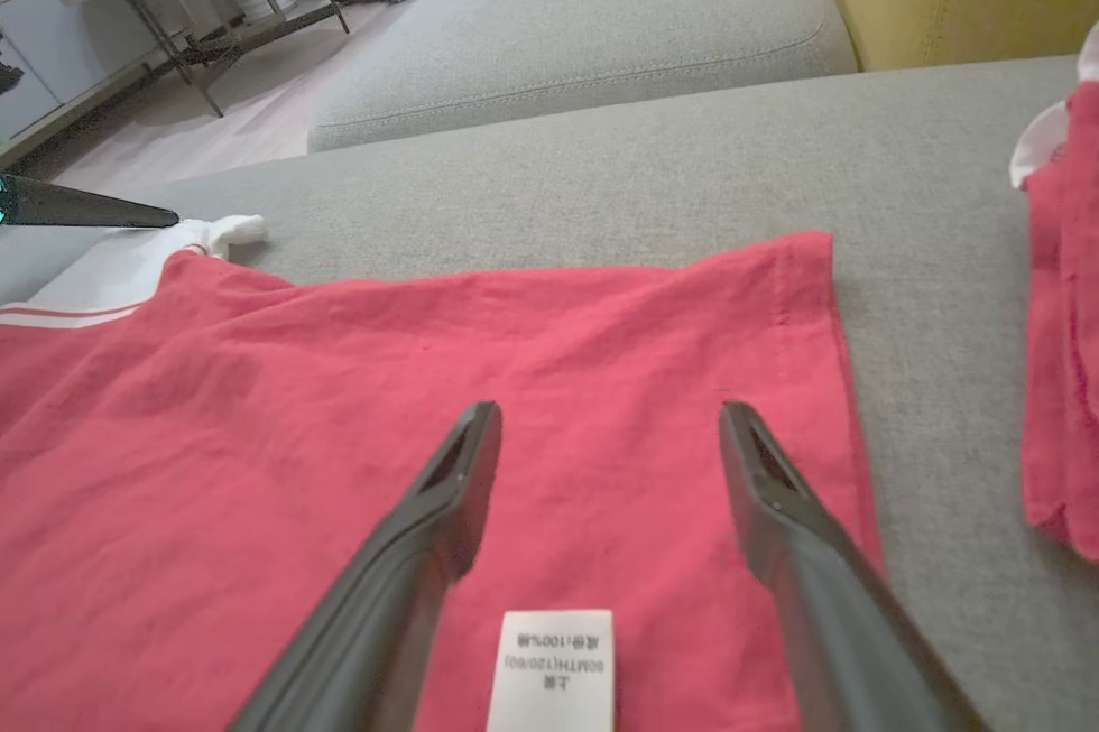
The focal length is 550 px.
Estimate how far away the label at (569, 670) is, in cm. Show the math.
Physical size ≈ 2.6 cm
Endpoints: (496, 670), (613, 670)
Size in the image = 613 - 496 = 117 px
Depth = focal length * physical size / size in the image = 550 * 2.6 / 117 = 12.2 cm
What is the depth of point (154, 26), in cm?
186.6
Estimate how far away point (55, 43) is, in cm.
174.8
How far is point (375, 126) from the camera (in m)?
0.537
